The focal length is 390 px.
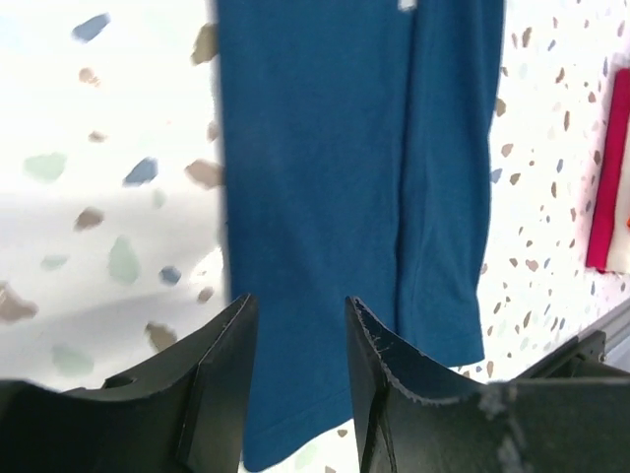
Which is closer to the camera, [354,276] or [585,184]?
[354,276]

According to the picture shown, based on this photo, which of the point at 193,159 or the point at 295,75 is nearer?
the point at 193,159

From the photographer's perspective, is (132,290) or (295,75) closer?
(132,290)

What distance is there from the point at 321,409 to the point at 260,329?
75mm

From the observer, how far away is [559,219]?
1.365ft

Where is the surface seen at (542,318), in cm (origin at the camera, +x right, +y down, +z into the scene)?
(25.0, 8.9, 42.9)

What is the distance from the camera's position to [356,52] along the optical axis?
0.720 feet

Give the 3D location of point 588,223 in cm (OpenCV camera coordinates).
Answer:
(32.5, -2.0, 46.3)

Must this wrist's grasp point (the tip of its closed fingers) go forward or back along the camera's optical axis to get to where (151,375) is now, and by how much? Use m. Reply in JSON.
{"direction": "back", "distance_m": 0.074}

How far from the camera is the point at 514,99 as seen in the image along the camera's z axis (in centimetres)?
32.8

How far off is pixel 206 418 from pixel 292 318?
14.5 centimetres

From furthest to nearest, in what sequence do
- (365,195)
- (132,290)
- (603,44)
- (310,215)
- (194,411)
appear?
(603,44), (365,195), (310,215), (132,290), (194,411)

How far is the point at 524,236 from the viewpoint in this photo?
1.228 feet

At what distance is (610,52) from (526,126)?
0.19 meters

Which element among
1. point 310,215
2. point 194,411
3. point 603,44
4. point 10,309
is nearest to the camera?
point 194,411

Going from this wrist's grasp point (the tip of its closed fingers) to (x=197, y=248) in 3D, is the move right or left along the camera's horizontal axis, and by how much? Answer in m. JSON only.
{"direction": "left", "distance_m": 0.052}

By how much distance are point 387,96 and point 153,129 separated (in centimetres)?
14.1

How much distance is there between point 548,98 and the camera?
1.192 feet

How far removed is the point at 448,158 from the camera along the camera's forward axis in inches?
11.01

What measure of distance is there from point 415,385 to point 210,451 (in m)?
0.05

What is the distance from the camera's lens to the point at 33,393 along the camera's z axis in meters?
0.04

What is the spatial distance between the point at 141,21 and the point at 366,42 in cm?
12.3

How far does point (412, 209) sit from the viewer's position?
0.26 m

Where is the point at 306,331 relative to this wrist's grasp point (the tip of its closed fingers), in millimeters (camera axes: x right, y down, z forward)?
(-1, 30, 80)

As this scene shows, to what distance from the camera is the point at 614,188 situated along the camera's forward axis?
449 mm

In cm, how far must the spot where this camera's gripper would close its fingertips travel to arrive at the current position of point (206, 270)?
6.5

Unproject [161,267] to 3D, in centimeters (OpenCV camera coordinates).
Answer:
(-7.4, 1.3, 17.8)
